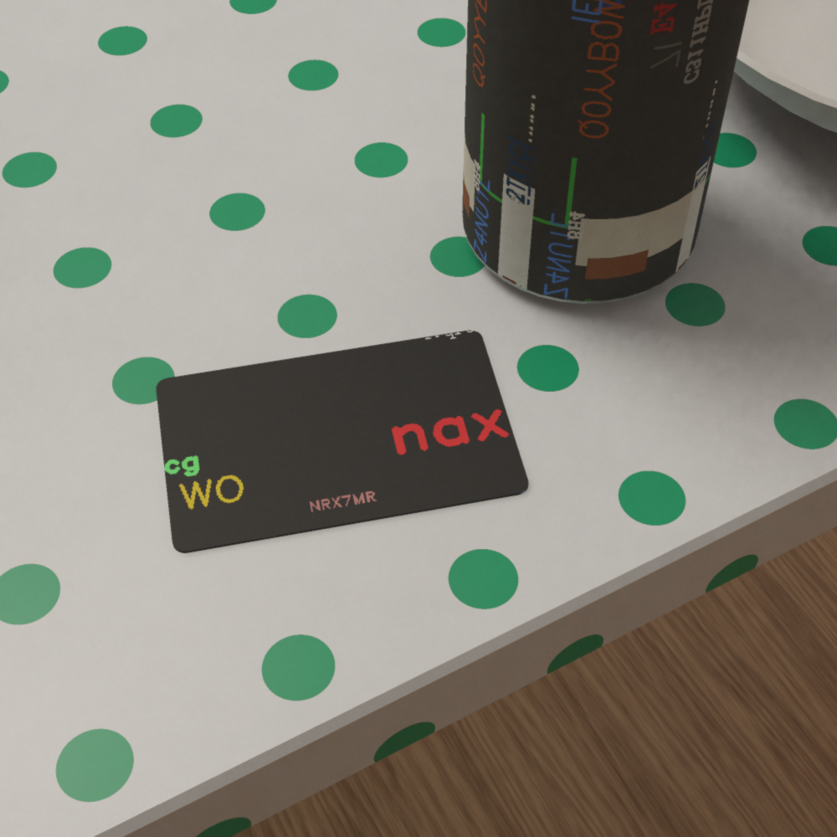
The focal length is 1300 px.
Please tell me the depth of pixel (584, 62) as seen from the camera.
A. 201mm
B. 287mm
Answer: B. 287mm
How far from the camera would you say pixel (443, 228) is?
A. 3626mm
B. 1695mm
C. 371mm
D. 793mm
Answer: C. 371mm
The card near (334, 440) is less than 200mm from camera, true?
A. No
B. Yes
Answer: A. No
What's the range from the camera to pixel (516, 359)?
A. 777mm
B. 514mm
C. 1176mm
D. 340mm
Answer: D. 340mm
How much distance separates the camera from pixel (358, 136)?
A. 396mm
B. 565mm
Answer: A. 396mm
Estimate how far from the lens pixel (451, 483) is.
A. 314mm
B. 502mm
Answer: A. 314mm
